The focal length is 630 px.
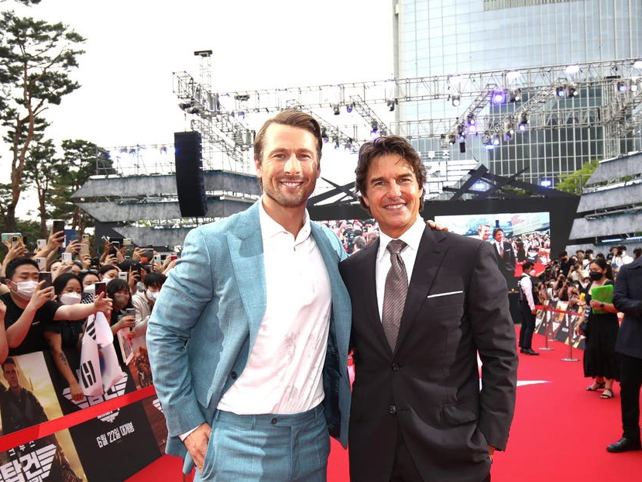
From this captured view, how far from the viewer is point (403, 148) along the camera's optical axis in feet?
7.43

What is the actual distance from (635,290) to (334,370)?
368 cm

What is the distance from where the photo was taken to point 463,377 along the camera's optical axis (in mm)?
2124

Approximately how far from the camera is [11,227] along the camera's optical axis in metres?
29.8

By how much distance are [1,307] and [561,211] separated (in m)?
20.9

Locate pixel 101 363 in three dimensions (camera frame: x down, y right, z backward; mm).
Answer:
(898, -1620, -4577)

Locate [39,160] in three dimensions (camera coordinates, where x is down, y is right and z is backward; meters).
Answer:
(-4.34, -15.09, -33.40)

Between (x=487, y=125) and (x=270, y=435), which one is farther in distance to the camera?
(x=487, y=125)

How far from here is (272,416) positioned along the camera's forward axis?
2.05 meters

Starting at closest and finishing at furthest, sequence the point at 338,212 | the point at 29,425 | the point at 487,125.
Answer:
the point at 29,425, the point at 338,212, the point at 487,125

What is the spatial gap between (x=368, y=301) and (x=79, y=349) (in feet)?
10.0

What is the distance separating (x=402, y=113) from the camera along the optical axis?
2936 inches

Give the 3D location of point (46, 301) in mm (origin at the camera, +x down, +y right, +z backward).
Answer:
(409, -1842, -4176)

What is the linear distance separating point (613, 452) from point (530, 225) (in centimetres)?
1792

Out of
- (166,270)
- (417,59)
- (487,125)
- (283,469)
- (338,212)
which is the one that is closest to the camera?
(283,469)

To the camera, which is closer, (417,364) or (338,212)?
(417,364)

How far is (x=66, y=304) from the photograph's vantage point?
15.0ft

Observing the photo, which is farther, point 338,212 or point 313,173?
point 338,212

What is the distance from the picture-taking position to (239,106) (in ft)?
76.3

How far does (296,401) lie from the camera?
6.79 feet

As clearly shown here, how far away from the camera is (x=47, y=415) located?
395cm

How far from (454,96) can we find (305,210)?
20799mm

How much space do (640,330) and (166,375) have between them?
411 cm
